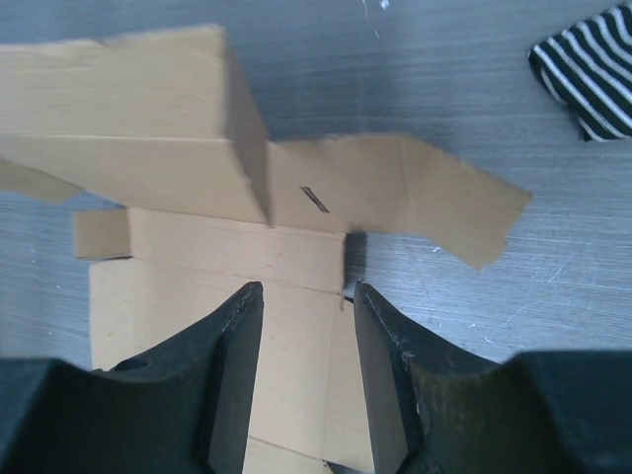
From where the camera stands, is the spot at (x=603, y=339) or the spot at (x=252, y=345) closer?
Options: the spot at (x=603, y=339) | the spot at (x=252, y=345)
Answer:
the spot at (x=252, y=345)
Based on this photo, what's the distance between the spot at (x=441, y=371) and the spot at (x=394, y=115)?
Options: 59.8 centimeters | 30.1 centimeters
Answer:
30.1 centimeters
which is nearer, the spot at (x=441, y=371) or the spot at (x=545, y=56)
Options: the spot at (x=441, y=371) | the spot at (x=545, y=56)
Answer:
the spot at (x=441, y=371)
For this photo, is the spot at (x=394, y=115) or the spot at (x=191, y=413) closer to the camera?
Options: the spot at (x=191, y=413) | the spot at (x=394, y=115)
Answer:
the spot at (x=191, y=413)
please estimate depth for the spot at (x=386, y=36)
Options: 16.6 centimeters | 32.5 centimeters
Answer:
32.5 centimeters
